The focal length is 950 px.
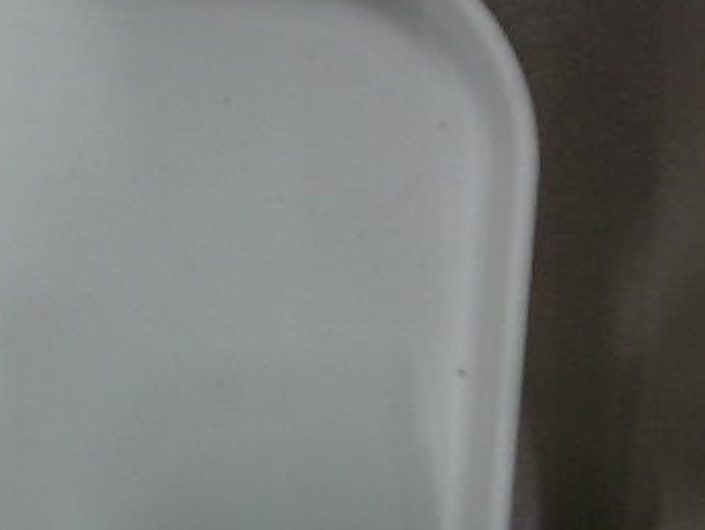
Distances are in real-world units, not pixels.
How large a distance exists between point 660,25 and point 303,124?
5.6cm

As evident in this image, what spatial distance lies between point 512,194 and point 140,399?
0.065m

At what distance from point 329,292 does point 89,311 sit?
0.119 ft

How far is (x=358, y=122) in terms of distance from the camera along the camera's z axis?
0.466 ft

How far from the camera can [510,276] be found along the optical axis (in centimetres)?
14.3

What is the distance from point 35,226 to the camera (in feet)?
0.480

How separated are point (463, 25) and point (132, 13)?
48mm

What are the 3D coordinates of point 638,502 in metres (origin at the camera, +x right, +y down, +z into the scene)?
(0.047, 0.039, 0.156)

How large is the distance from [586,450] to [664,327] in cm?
2.4

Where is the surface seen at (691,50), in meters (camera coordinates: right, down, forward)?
(0.051, -0.033, 0.139)

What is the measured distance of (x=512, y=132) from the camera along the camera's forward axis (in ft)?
0.458

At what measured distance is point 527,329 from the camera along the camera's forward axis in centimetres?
15.0

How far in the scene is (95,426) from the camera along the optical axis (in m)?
0.153

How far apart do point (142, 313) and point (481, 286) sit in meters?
0.052

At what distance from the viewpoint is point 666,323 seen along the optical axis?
0.149 metres

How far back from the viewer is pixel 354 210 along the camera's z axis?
0.145 meters

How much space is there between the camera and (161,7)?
13.9 centimetres

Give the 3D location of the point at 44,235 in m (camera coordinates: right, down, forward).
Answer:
(-0.046, -0.005, 0.147)
